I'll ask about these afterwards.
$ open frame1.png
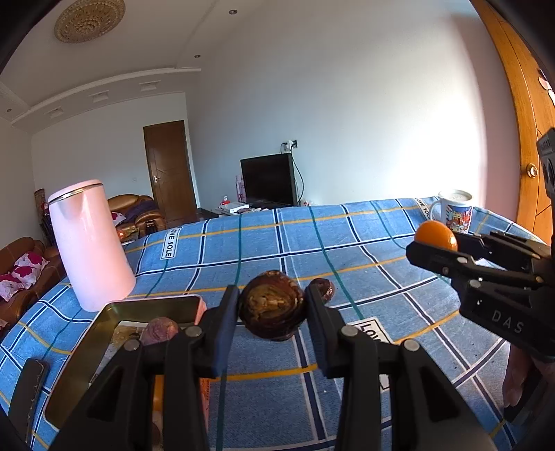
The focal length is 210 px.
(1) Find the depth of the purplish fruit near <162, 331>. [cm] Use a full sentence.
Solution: The purplish fruit near <162, 331> is at a depth of 17.0 centimeters.
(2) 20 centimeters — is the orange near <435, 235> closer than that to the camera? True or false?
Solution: true
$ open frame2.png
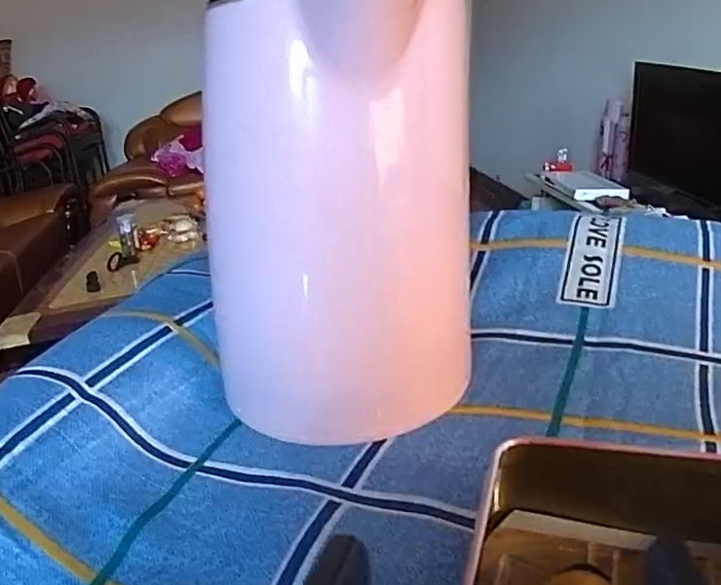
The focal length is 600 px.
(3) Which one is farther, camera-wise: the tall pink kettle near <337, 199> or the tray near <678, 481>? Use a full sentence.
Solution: Between the tall pink kettle near <337, 199> and the tray near <678, 481>, the more distant from the lens is the tall pink kettle.
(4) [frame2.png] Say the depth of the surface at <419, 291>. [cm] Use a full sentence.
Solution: The range from the camera to the surface at <419, 291> is 26.9 centimeters.
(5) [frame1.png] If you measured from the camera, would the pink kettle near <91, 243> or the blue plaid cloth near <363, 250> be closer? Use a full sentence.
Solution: For the pink kettle near <91, 243> versus the blue plaid cloth near <363, 250>, closer to the camera is the pink kettle.
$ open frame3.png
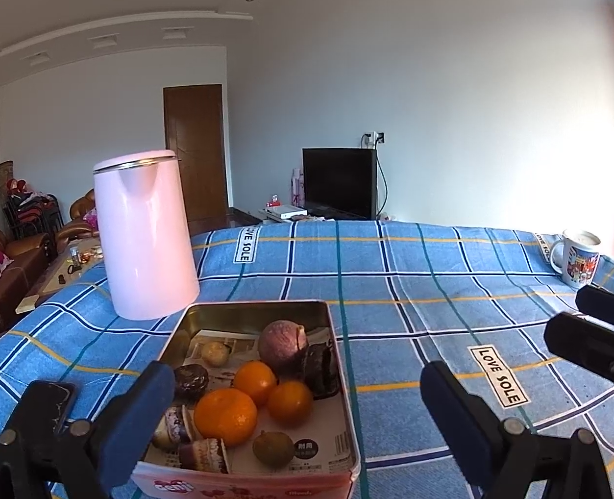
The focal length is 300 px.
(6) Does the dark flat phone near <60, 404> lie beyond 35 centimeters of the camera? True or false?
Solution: false
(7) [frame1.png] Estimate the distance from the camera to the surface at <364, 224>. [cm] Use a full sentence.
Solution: Along the camera's viewing axis, the surface at <364, 224> is 42.6 centimeters out.
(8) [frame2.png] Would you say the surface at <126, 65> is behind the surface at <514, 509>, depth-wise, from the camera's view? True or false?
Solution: true
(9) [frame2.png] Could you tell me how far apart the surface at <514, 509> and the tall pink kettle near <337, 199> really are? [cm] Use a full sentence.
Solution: The distance separating the surface at <514, 509> and the tall pink kettle near <337, 199> is roughly 14.1 centimeters.
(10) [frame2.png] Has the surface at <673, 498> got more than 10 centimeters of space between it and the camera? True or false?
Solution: true
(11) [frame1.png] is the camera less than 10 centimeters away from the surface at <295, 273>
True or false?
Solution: false
